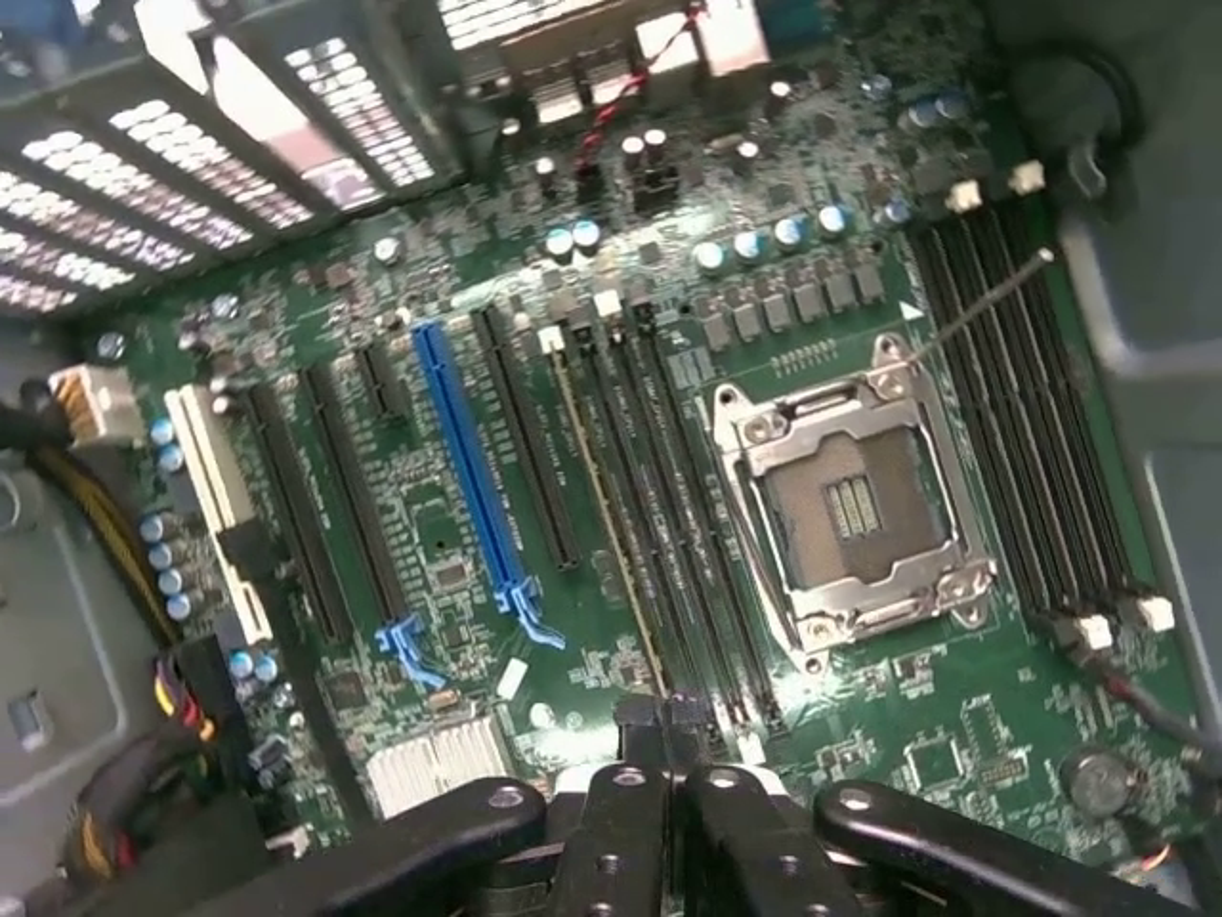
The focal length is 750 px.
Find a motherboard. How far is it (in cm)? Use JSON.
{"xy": [587, 428], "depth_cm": 25.1}
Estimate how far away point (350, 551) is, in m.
0.256
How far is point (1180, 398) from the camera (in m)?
0.223
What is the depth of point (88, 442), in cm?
23.6
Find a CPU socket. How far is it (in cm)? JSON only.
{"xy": [854, 516], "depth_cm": 25.0}
